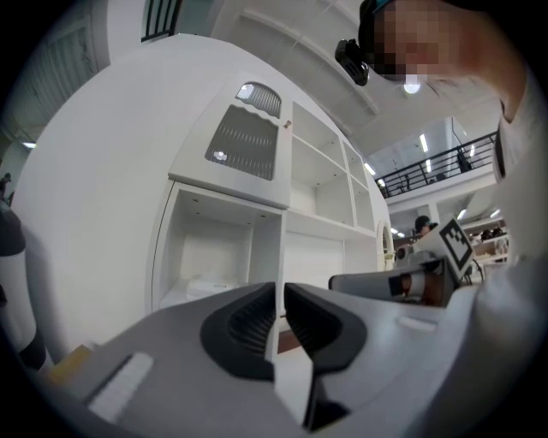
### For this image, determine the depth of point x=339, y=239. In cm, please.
I'd estimate 82.9 cm.

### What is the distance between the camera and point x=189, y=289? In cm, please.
The camera is 21.9 cm from point x=189, y=289.

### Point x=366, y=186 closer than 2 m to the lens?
Yep.

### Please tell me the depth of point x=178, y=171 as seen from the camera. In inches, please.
8.8 in or so.

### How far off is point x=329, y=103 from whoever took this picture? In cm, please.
I'd say 366.8 cm.

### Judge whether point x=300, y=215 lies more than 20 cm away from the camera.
Yep.

